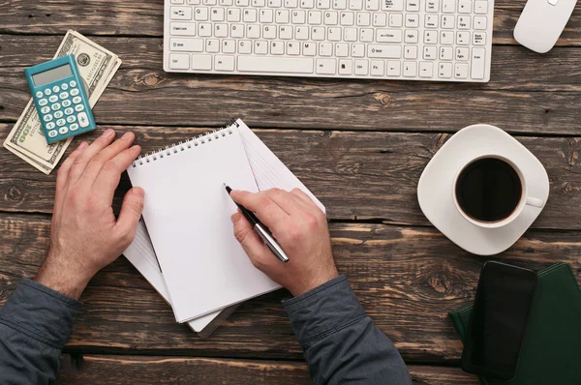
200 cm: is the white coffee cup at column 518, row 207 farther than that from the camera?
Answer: No
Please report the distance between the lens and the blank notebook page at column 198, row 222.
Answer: 92.9 cm
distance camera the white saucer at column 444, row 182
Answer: 92.6 cm
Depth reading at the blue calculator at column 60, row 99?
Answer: 93.7 cm
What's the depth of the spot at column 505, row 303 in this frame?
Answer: 91.8 cm
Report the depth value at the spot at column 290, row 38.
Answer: 92.9 cm
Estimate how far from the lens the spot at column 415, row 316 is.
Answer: 94.8 cm
